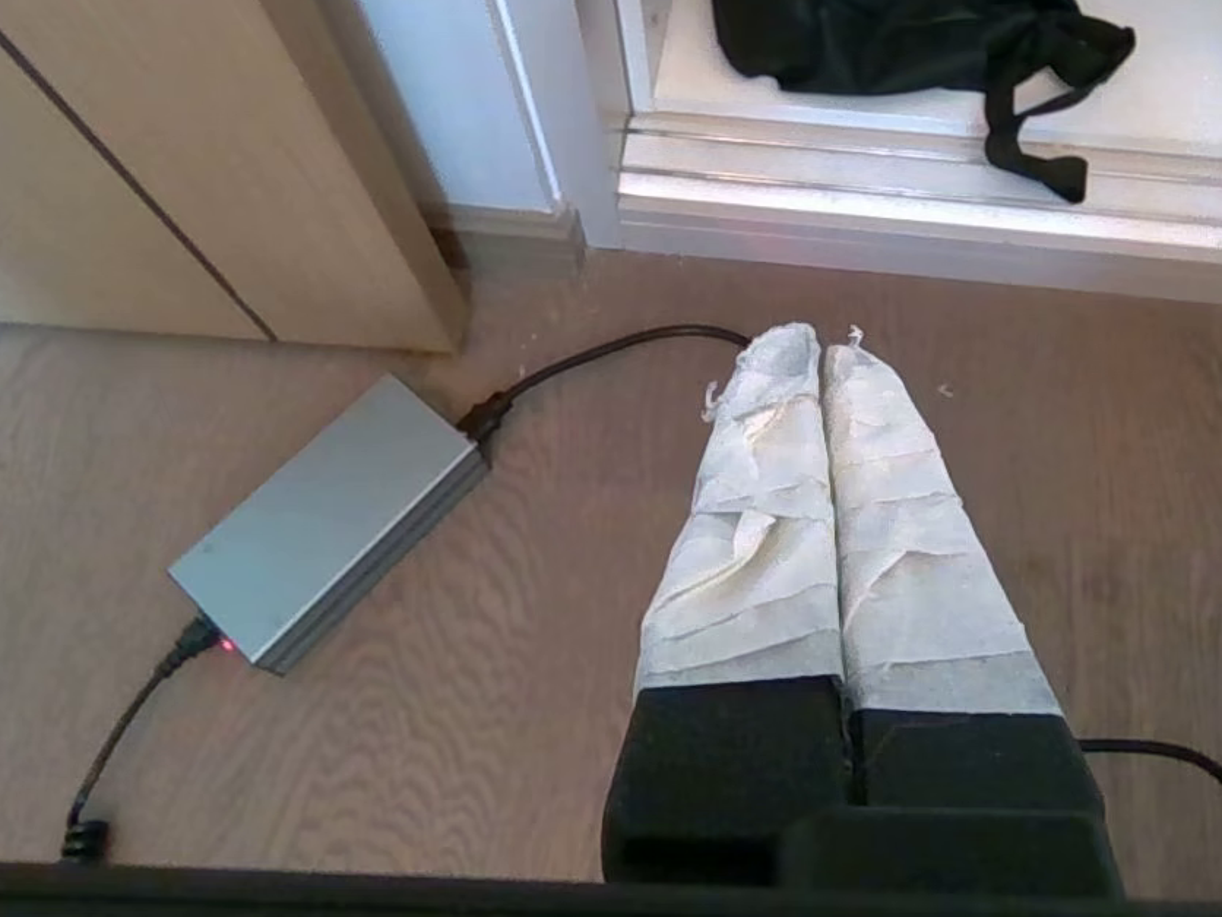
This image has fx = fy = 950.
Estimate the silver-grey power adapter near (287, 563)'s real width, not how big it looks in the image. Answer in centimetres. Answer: ~11.5 cm.
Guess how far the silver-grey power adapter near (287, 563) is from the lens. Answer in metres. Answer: ~0.693 m.
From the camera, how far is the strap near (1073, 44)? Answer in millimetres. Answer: ~803 mm.
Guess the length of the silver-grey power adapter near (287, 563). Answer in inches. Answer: ~8.5 in.
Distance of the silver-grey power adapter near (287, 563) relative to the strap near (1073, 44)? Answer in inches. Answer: ~29.9 in.
